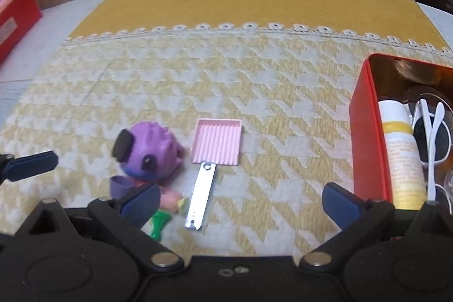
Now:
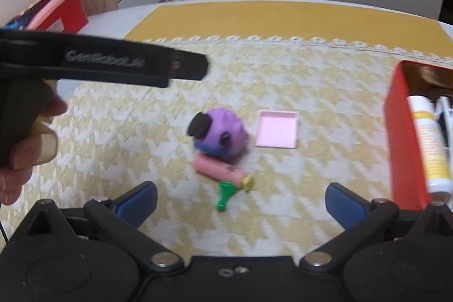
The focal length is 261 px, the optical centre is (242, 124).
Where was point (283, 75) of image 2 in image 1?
[231, 71]
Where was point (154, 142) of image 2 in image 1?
[88, 157]
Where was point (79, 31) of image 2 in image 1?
[32, 28]
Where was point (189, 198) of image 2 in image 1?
hidden
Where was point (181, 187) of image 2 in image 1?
hidden
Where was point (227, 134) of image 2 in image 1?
[149, 157]
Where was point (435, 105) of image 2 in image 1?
[412, 109]
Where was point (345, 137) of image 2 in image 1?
[300, 149]
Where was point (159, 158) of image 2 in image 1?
[93, 177]
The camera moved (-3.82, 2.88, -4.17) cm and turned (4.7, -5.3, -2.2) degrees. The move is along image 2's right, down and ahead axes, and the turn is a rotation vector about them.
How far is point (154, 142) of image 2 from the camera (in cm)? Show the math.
In image 1: (88, 157)
Lens distortion: too large to triangulate
Depth by eye ≈ 28.8 cm
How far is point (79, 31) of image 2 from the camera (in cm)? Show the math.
In image 1: (32, 28)
Lens distortion: too large to triangulate
Depth by eye ≈ 60.3 cm
